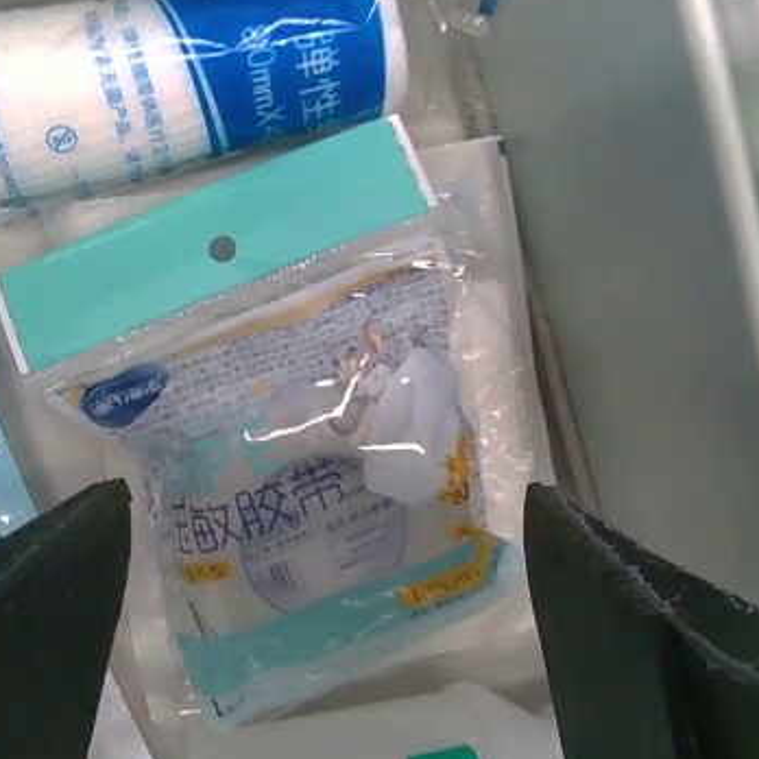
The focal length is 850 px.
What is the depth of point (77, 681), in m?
0.120
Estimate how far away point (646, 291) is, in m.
0.145
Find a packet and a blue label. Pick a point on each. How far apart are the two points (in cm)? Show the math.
Packet: pixel (278, 374), depth ≈ 14.4 cm
Blue label: pixel (278, 27), depth ≈ 13.7 cm
Offset in the image plane ≈ 5.6 cm
Depth offset = 14.4 - 13.7 = 0.7 cm
Total distance = sqrt(offset in the image plane^2 + depth offset^2) = sqrt(5.6^2 + 0.7^2) = 5.6 cm
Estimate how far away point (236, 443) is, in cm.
14.8
